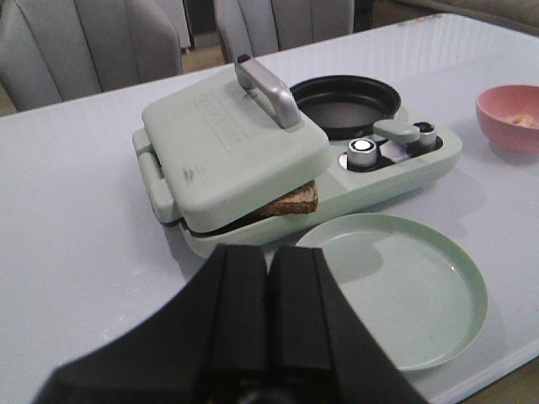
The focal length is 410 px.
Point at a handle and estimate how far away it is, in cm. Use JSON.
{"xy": [251, 73], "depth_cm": 46.2}
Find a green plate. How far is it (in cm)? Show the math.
Position in the image: (413, 285)
Edges: (354, 215), (463, 350)
Apparent size = √((463 − 354)² + (350 − 215)²) = 174 px
Real size ≈ 17.1 cm
Depth = focal length × real size / apparent size = 410 × 17.1 / 174 = 40.3 cm
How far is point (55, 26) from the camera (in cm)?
116.8
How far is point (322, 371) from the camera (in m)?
0.070
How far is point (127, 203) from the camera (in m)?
0.555
